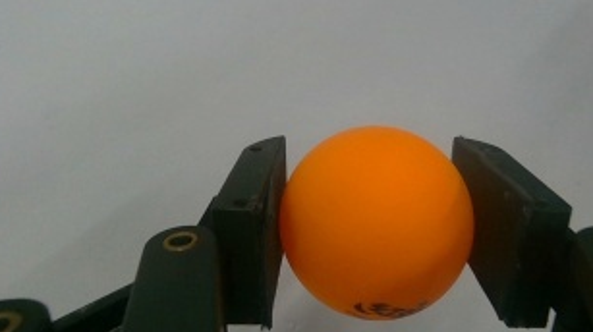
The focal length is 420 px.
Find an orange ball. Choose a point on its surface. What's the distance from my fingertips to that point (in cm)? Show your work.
Where the fingertips would meet: at (364, 173), depth: about 11.2 cm
Orange ball: at (375, 224), depth: about 7.6 cm
Ahead = object depth - fingertip depth = 7.6 - 11.2 = -3.6 cm
Right of the fingertips: about -0.1 cm
Down from the fingertips: about 0.9 cm
Distance = sqrt(ahead^2 + right^2 + down^2) = sqrt((-3.6)^2 + (-0.1)^2 + 0.9^2) = 3.7 cm
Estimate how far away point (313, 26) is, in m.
0.212
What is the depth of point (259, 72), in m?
0.190
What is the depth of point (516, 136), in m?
0.195
